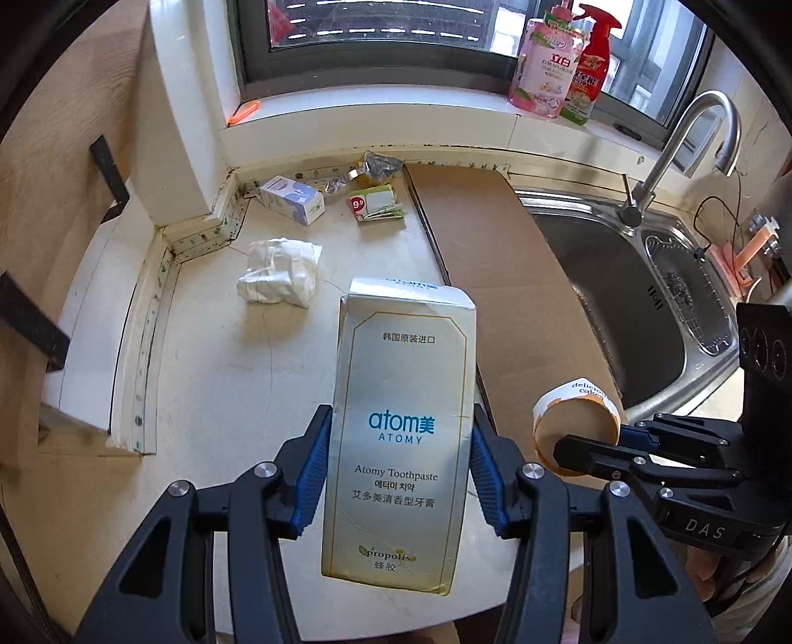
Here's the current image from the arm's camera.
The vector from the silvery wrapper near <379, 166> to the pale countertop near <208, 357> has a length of 0.303 metres.
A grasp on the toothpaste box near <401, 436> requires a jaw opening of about 0.049 metres.
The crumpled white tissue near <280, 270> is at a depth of 0.270 metres.
